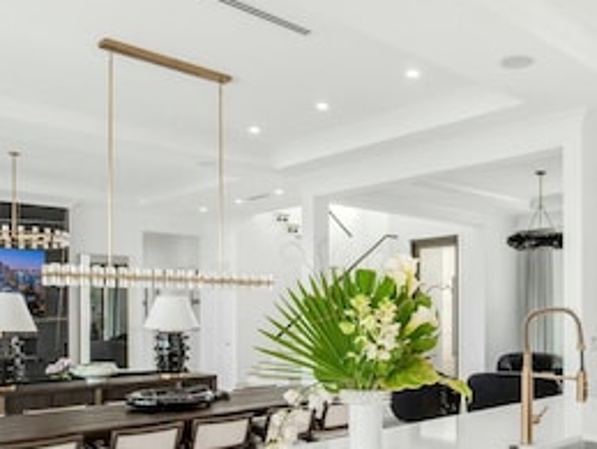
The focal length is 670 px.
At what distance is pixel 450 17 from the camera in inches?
139

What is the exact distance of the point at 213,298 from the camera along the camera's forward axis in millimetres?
11542

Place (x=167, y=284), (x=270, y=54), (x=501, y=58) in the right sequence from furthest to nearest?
(x=167, y=284) → (x=270, y=54) → (x=501, y=58)

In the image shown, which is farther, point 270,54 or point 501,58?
point 270,54

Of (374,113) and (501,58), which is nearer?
(501,58)

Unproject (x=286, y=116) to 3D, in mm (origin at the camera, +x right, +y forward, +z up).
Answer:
(-49, 6206, 922)

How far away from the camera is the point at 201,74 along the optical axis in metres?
5.15

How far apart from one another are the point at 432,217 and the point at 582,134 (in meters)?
4.59

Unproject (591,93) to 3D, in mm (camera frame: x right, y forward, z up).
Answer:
(2044, 4546, 911)

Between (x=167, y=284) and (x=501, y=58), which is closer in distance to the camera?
(x=501, y=58)

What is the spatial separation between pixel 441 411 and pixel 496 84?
360 centimetres

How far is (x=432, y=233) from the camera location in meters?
11.1

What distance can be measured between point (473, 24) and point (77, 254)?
7.89 meters

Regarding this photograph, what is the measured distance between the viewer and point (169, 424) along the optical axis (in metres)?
4.21

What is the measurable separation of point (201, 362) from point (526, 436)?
9.64 meters

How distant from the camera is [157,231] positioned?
36.6ft

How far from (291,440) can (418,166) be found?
4790 mm

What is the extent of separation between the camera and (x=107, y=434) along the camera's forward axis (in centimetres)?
425

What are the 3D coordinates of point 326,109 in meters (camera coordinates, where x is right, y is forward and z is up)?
(0.28, 5.96, 0.96)

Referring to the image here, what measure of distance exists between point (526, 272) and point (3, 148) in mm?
7565

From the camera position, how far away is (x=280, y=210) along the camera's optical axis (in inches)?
420

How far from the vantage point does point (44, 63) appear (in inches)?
202

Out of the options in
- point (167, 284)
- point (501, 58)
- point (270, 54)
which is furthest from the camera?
point (167, 284)
